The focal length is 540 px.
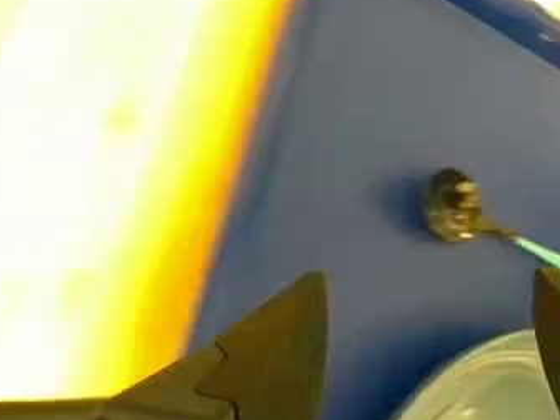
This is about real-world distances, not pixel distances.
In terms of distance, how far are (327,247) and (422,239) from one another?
0.062m

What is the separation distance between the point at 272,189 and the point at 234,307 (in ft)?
0.206

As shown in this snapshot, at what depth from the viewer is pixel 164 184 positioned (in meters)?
0.272

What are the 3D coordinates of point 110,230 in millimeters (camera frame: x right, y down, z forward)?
(-75, 9, 265)

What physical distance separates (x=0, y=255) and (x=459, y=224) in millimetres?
228

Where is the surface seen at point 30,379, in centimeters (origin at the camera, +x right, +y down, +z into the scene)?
(-10.4, 7.2, 25.4)

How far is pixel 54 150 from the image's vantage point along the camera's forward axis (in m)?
0.259

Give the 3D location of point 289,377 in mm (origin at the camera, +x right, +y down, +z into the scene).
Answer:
(2, 23, 76)

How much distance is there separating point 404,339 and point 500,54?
0.643 feet

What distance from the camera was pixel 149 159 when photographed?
0.888 ft

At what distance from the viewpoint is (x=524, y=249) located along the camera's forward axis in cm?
34.0

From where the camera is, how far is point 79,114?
0.859 feet

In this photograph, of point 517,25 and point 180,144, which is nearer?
point 180,144

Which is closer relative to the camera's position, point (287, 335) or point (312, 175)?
point (287, 335)

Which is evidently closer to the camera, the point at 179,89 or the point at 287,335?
the point at 287,335

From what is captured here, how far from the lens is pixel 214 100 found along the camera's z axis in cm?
28.1

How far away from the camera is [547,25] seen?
327 mm

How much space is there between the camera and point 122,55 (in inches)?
10.55

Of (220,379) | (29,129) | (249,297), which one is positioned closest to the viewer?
(220,379)

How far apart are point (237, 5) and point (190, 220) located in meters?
0.113

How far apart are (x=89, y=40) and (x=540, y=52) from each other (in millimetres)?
278

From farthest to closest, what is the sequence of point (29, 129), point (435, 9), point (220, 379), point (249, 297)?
1. point (435, 9)
2. point (249, 297)
3. point (29, 129)
4. point (220, 379)

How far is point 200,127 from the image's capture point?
27.8cm
